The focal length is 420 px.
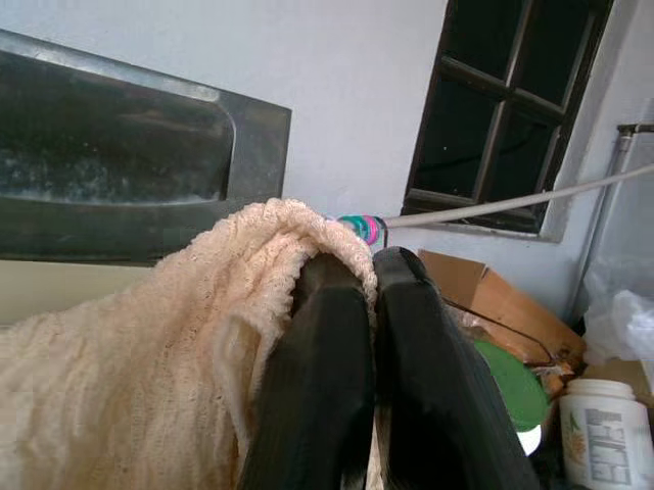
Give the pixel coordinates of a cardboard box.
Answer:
(492, 301)

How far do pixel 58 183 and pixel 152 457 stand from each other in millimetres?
388

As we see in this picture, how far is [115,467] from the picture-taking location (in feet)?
0.270

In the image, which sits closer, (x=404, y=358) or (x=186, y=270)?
(x=404, y=358)

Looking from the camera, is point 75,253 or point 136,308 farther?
point 75,253

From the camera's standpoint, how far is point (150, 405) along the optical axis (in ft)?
0.275

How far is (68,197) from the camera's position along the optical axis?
15.38 inches

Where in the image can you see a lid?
(506,373)

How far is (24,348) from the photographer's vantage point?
0.096 meters

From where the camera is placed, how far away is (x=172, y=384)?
8.5 cm

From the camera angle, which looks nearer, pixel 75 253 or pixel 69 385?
pixel 69 385

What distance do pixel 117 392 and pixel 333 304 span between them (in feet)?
0.181

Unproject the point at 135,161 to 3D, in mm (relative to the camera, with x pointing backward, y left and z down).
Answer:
(-421, 196, -80)

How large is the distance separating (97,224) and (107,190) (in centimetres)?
3.5

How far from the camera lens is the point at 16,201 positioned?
369 millimetres

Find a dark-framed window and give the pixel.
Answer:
[511, 103]

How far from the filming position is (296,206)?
0.093 metres

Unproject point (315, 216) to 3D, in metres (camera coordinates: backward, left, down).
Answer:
(-0.090, 0.003, -0.005)

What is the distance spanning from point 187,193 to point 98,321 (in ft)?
1.232

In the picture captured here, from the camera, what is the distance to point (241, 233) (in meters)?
0.097

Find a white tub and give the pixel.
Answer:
(598, 430)
